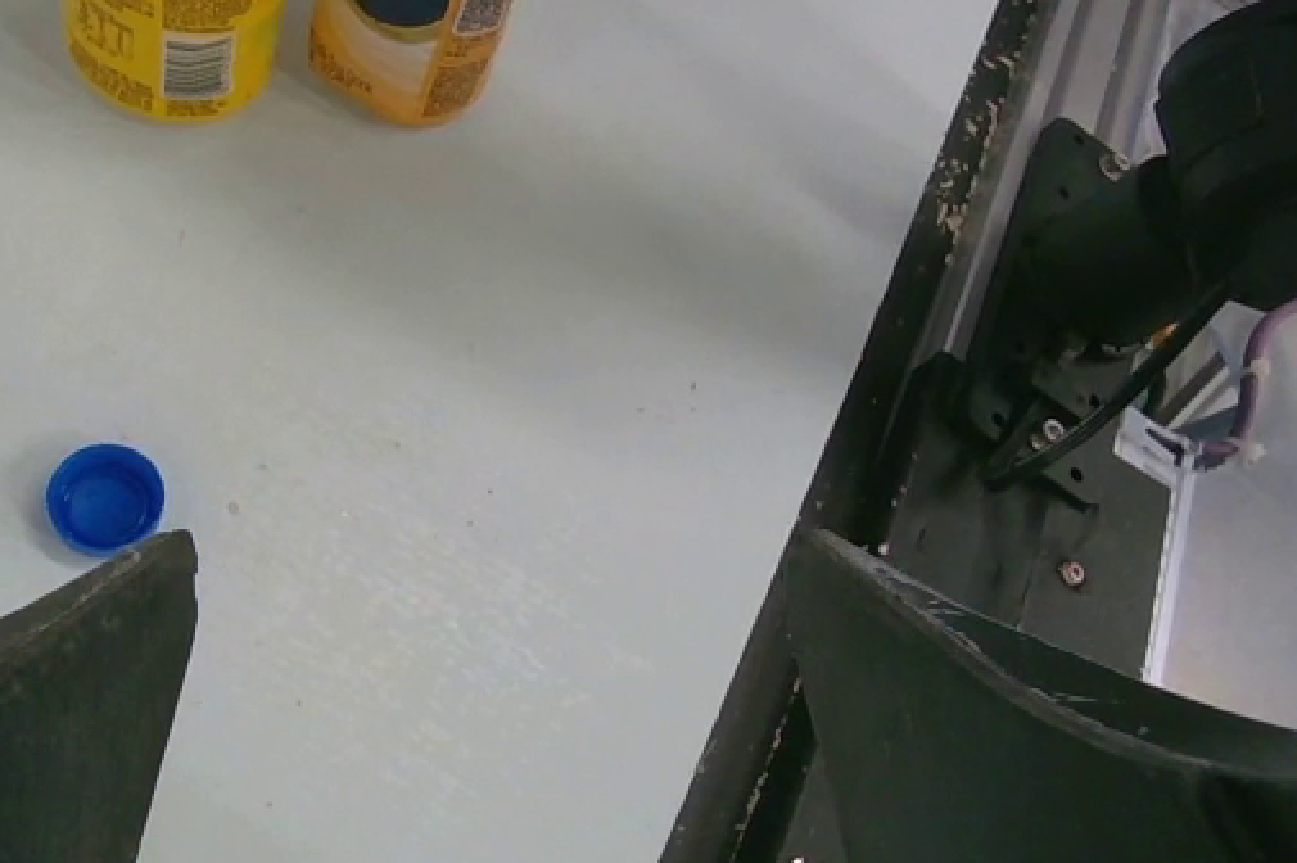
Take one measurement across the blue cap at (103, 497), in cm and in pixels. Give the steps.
Physical size: about 3.1 cm
Edges: (53, 523), (158, 470)
Size in the image = sqrt((158 - 53)^2 + (523 - 470)^2) = 118 px
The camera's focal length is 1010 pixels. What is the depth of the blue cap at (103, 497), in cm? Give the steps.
Depth = focal length * physical size / size in the image = 1010 * 3.1 / 118 = 26.5 cm
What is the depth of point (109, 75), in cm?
31.6
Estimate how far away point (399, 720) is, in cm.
28.9
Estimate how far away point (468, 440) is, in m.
0.33
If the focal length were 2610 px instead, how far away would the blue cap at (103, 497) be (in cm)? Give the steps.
Depth = focal length * physical size / size in the image = 2610 * 3.1 / 118 = 68.6 cm
